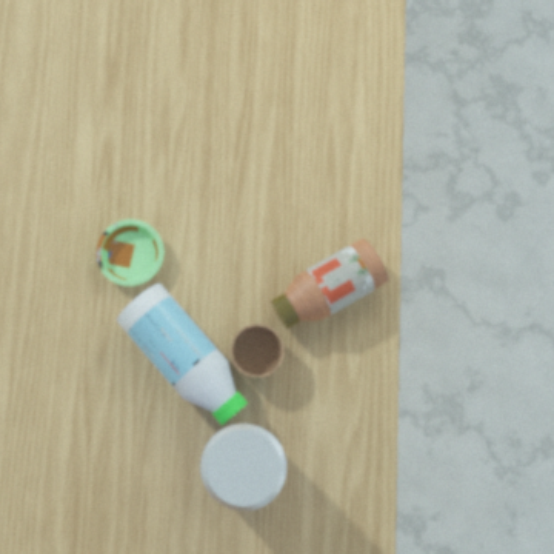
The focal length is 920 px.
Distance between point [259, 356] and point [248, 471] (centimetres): 16
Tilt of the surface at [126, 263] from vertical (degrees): 90
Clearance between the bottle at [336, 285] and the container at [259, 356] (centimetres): 1
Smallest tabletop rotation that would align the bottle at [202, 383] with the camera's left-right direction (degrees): 48
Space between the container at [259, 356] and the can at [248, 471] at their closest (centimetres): 4
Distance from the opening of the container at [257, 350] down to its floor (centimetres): 3
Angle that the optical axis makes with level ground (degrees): 80
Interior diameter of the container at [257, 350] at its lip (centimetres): 4
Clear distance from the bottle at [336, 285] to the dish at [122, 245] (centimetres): 11
